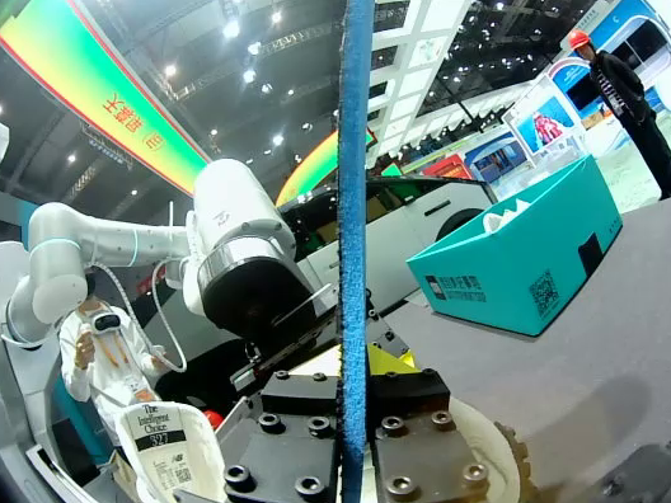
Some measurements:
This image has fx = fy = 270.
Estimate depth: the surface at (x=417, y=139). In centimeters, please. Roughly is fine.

Roughly 711 cm.

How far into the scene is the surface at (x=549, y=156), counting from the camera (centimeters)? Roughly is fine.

Maybe 468 cm.

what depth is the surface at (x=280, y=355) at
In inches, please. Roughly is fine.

8 in, roughly.

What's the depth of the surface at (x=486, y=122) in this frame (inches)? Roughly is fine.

264 in, roughly.

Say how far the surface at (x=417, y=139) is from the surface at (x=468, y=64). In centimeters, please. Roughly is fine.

~302 cm

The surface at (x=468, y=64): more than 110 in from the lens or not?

yes

